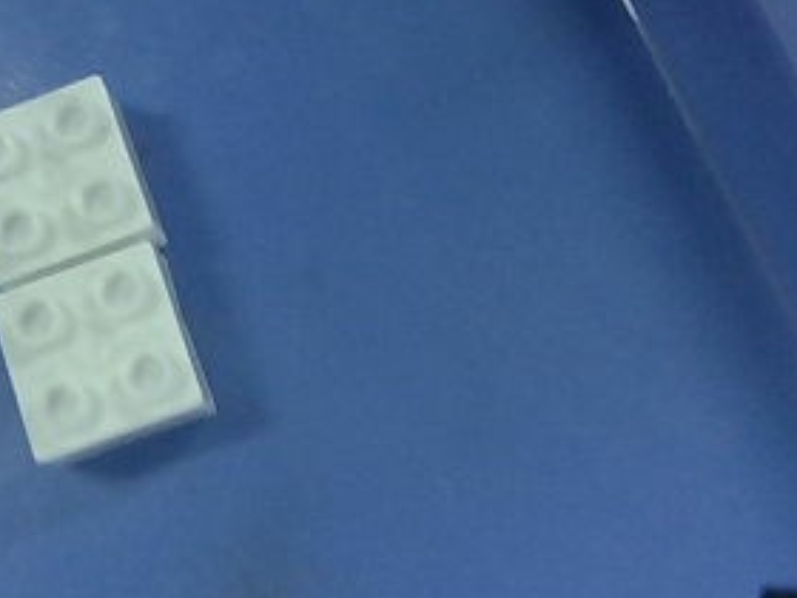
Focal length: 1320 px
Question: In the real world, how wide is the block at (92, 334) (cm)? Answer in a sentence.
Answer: The breadth of the block at (92, 334) is about 3.3 cm.

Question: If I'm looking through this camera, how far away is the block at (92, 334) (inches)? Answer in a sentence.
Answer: The z-distance from the camera to the block at (92, 334) is 9.4 in.

